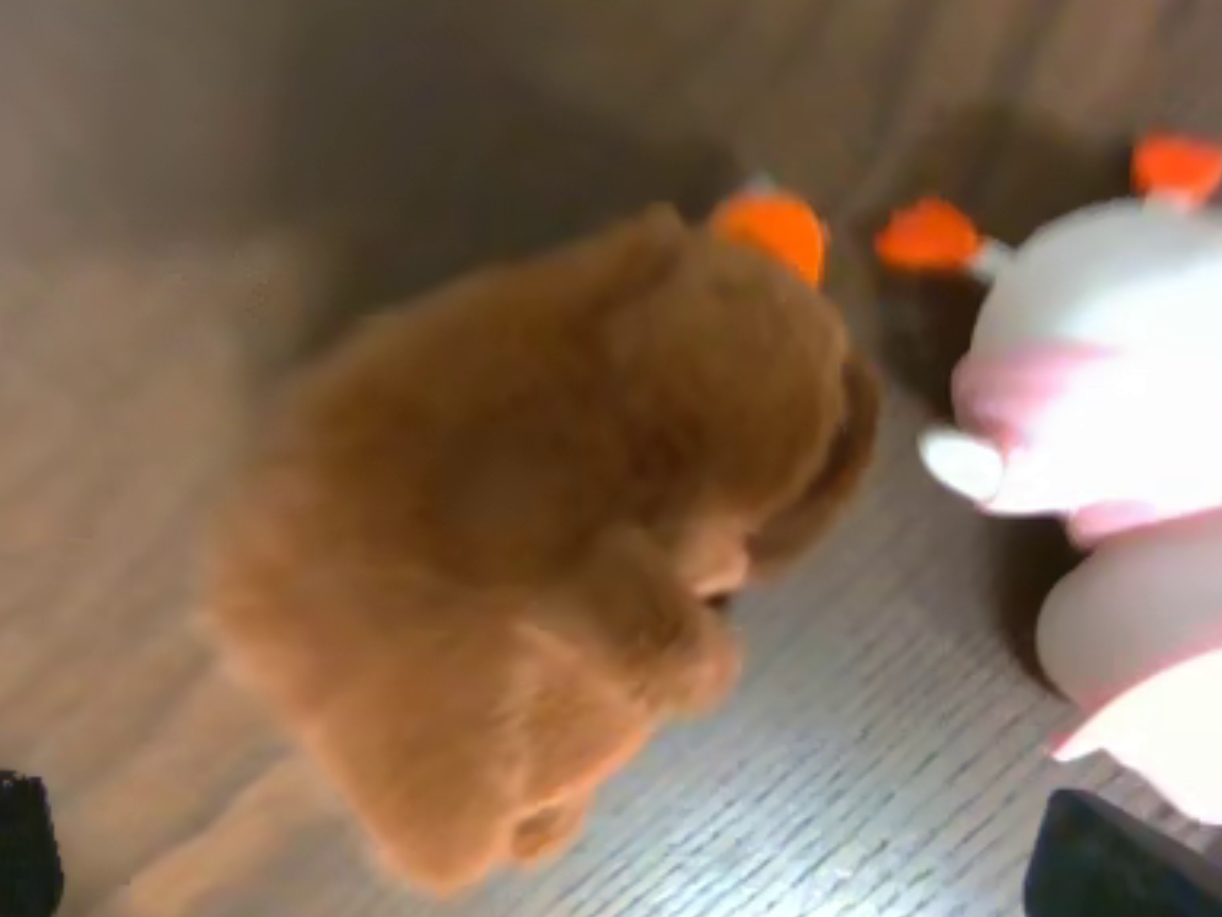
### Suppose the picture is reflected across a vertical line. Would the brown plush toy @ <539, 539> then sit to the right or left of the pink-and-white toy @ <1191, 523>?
right

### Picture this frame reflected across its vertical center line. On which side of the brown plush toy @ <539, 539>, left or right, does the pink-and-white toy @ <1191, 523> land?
left

